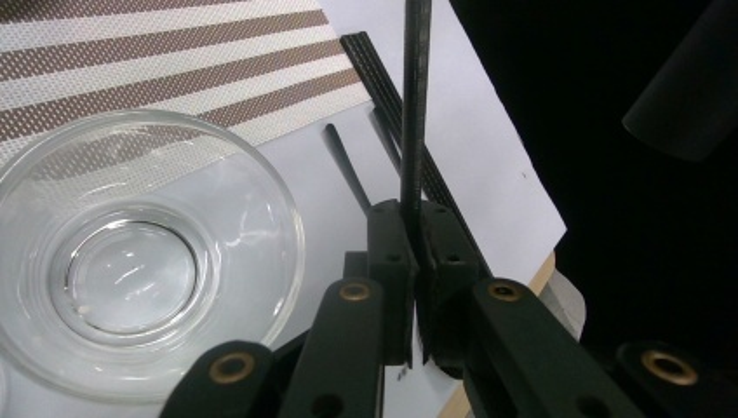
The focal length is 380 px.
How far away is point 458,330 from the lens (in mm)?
81

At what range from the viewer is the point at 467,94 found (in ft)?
1.16

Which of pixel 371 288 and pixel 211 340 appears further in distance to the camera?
pixel 211 340

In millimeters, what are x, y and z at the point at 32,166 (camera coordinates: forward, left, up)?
(84, 75, 10)

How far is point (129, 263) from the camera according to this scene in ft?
0.52

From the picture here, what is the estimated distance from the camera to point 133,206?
16.4cm

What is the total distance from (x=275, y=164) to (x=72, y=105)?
3.69 inches

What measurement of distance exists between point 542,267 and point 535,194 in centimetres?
7.7

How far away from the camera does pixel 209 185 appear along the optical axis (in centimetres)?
18.8

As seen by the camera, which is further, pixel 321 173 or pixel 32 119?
pixel 321 173

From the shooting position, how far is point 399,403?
0.22 metres

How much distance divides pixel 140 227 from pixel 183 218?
0.02 metres

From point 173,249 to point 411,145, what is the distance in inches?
4.98

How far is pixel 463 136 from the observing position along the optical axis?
33.1cm

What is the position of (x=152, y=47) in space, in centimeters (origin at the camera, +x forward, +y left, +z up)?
(18.7, 10.8, 8.0)

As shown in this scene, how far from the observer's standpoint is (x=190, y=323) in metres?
0.17

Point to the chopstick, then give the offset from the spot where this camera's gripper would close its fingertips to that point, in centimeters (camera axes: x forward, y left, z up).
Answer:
(415, 105), offset (-1.8, -0.2, 3.4)
